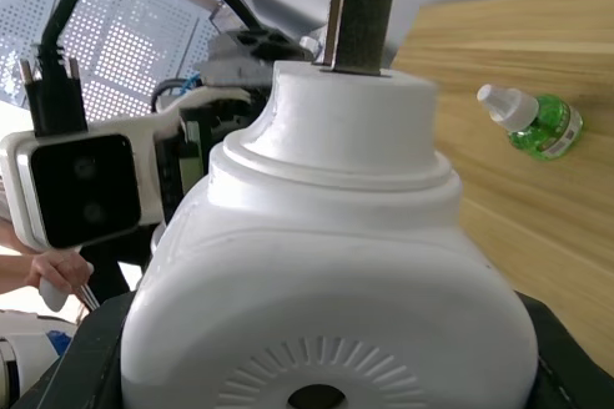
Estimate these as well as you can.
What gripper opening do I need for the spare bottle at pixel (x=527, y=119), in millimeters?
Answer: 39
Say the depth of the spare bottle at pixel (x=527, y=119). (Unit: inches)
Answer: 13.9
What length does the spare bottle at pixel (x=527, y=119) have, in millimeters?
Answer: 78
